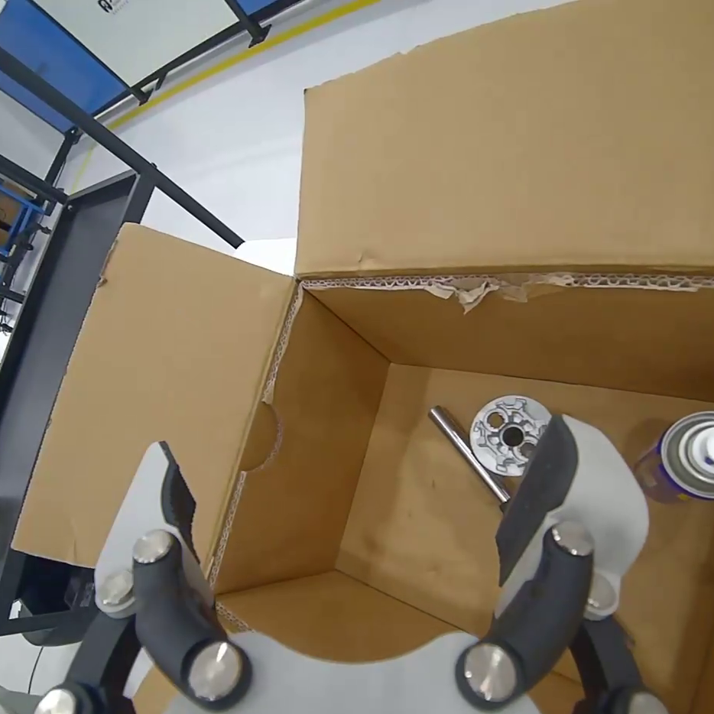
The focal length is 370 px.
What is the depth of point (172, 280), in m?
0.24
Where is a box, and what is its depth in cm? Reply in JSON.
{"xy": [607, 211], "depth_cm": 15.6}
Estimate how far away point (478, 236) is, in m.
0.19
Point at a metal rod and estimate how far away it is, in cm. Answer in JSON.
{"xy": [437, 413], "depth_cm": 33.6}
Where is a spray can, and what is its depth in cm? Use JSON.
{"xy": [709, 455], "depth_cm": 16.3}
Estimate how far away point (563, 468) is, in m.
0.08
